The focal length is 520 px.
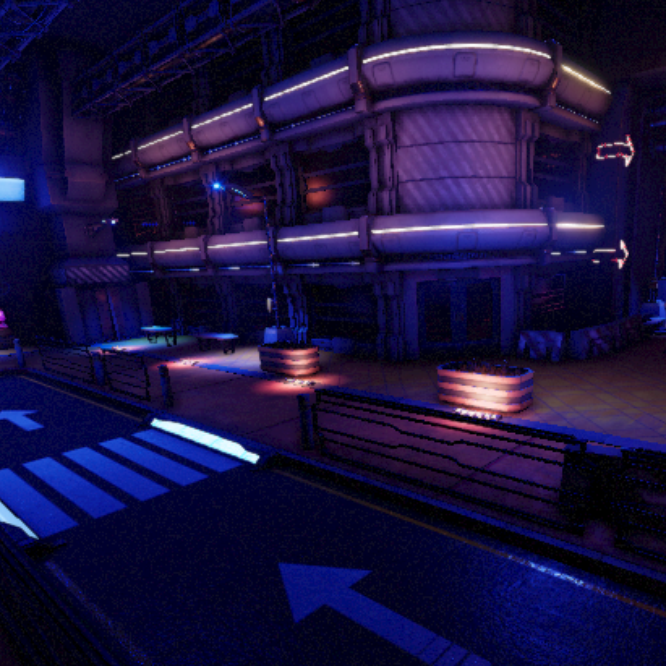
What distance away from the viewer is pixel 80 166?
26.8 m

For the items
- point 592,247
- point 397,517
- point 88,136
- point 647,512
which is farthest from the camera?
point 88,136

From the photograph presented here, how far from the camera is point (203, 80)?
23647 millimetres

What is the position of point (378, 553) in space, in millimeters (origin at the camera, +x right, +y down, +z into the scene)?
(591, 2806, 6272)

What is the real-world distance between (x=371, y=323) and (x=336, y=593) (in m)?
13.8

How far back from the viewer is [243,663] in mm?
4696

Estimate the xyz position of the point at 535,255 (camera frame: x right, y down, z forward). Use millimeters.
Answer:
(6742, -2510, 16708)

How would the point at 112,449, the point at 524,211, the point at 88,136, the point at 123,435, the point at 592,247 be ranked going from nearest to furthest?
the point at 112,449 < the point at 123,435 < the point at 524,211 < the point at 592,247 < the point at 88,136

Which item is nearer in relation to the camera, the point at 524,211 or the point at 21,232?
the point at 524,211

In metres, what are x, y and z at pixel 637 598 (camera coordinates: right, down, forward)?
(3.22, 2.80, 4.80)

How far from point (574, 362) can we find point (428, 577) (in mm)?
11799

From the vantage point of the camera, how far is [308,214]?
20274mm

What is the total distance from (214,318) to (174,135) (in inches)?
320

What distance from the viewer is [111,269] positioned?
1116 inches

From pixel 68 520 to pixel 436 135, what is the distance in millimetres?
13784

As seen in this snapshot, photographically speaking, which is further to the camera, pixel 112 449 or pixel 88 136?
pixel 88 136

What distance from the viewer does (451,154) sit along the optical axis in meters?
16.0

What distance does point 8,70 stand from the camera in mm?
25454

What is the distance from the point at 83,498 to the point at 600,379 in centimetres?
1201

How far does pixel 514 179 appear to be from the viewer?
54.4 feet

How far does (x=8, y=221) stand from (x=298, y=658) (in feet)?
96.3

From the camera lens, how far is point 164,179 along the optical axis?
2761cm

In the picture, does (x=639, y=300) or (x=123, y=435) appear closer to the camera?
(x=123, y=435)
